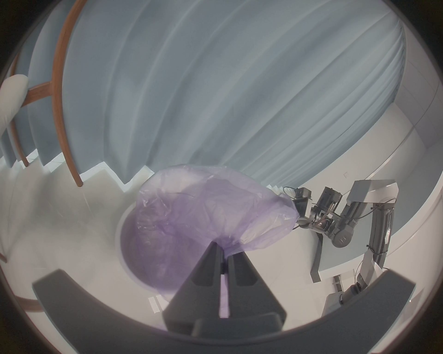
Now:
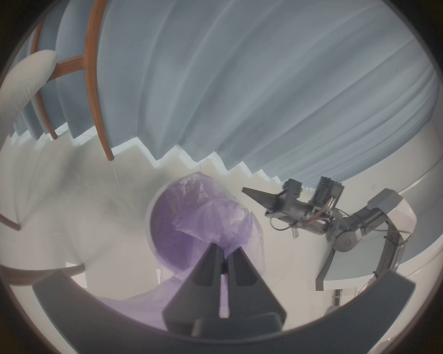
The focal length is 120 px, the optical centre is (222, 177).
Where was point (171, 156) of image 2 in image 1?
[139, 178]
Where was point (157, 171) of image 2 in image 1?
[127, 195]
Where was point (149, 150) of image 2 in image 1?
[116, 174]
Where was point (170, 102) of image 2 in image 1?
[132, 124]
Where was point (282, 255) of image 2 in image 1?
[269, 258]
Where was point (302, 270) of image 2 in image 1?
[294, 267]
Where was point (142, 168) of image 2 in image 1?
[112, 193]
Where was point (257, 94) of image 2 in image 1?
[213, 107]
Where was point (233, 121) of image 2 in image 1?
[194, 135]
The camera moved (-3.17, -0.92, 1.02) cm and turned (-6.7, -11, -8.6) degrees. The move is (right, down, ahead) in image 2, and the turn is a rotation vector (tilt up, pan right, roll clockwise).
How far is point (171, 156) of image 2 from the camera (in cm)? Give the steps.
In image 1: (139, 178)
Lens distortion: too large to triangulate
Depth ≈ 54.6 cm
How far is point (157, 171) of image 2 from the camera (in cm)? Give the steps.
In image 1: (127, 195)
Lens distortion: too large to triangulate
Depth ≈ 48.1 cm
